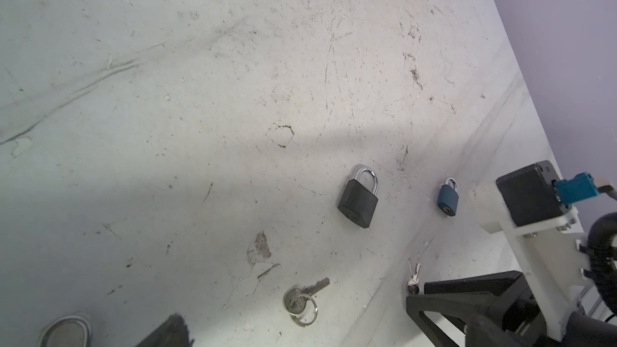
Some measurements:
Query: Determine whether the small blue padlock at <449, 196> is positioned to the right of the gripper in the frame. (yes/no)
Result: Yes.
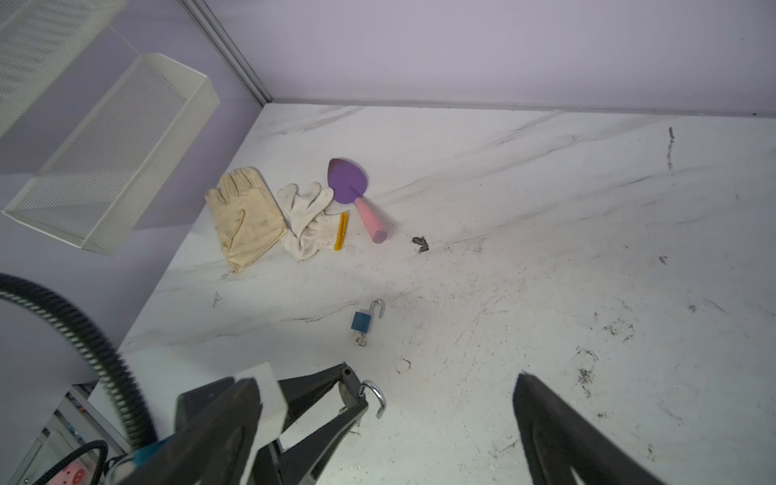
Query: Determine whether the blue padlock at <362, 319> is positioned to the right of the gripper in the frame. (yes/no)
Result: No.
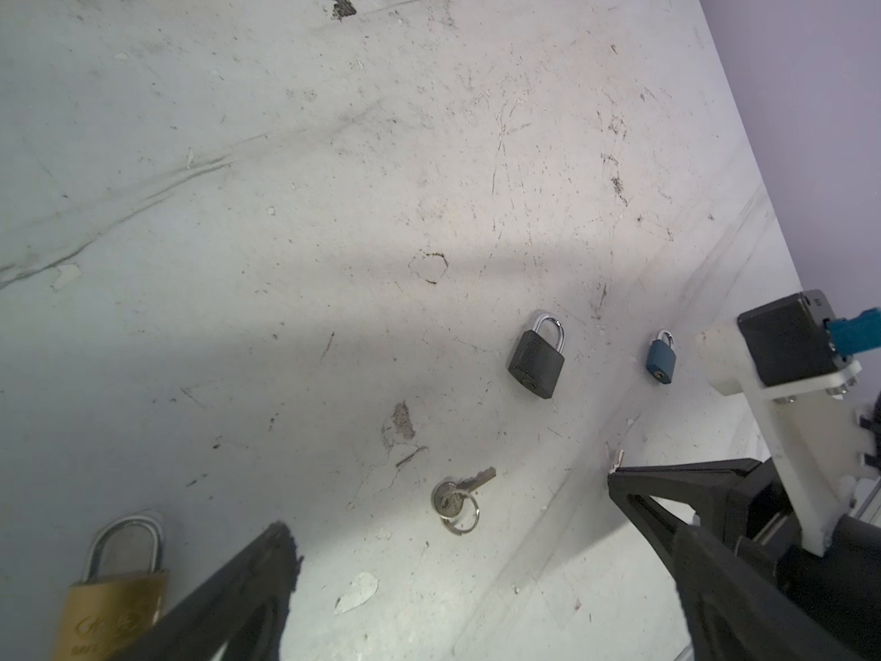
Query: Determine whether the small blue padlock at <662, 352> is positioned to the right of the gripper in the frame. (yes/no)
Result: Yes.
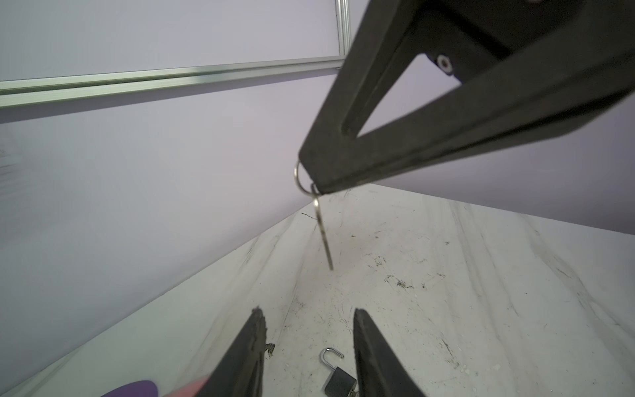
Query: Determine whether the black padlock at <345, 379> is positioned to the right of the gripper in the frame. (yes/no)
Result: Yes.
